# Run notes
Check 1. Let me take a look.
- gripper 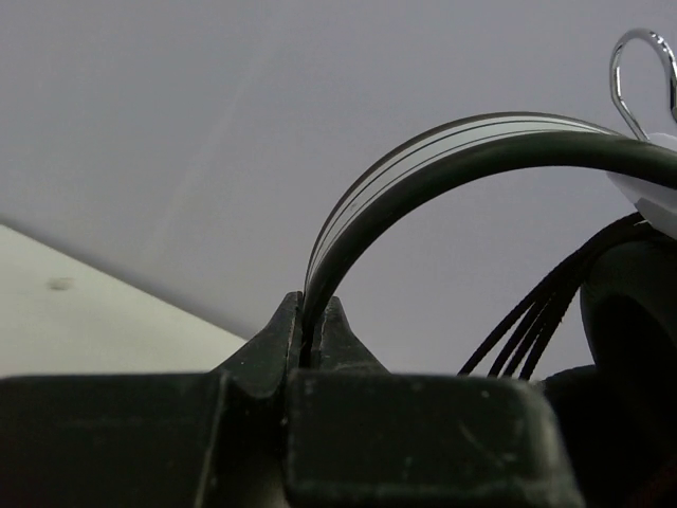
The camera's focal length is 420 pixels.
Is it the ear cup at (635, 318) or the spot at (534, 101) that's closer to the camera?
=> the ear cup at (635, 318)
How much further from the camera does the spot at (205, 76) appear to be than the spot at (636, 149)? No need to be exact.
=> 353 millimeters
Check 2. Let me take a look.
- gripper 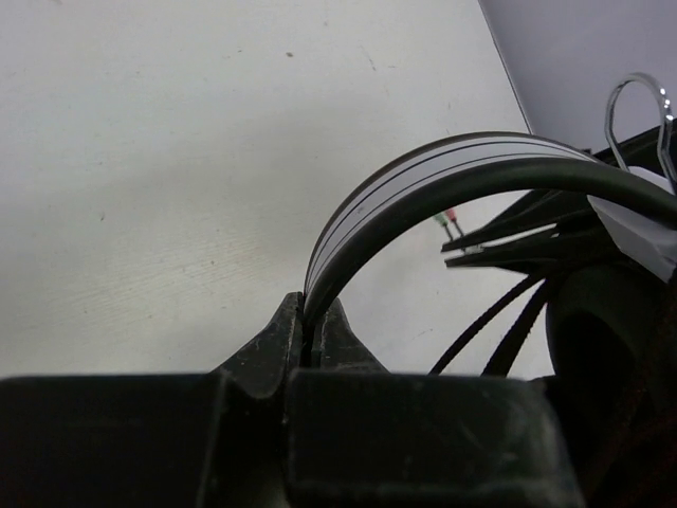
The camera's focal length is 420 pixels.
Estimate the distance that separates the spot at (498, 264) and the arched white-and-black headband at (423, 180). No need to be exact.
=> 130 millimeters
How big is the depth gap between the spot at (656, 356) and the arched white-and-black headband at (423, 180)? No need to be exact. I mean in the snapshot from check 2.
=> 31 millimeters
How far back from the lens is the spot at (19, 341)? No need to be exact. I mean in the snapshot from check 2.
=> 270 millimeters
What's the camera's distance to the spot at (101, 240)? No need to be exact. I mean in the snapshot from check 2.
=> 307 millimeters
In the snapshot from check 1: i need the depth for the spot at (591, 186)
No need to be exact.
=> 503 millimeters
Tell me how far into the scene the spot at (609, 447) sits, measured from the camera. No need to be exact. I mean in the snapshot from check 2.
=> 147 millimeters
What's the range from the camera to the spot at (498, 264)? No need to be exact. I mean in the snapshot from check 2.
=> 211 millimeters
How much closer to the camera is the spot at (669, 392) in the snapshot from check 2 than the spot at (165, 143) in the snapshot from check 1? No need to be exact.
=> 364 millimeters
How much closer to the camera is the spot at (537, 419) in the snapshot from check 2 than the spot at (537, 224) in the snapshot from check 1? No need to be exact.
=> 506 millimeters
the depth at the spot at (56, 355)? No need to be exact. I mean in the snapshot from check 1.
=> 525 millimeters
